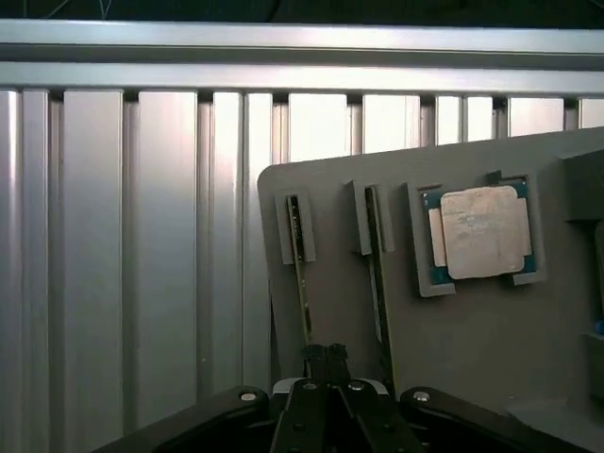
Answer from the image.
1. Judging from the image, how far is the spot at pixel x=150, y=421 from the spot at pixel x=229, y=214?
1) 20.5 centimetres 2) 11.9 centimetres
2)
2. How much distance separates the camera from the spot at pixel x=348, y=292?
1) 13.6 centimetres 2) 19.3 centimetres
2)
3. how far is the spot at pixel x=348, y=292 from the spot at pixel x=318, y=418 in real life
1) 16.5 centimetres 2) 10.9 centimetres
2)
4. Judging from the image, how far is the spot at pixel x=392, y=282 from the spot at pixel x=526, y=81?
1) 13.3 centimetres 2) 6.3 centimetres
1)
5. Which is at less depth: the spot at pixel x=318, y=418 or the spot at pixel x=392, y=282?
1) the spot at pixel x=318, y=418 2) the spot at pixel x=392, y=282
1)
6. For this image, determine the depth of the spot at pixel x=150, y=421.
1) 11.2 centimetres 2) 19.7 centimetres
2)
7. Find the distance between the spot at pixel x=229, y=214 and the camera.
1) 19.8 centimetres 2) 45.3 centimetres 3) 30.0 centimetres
1)
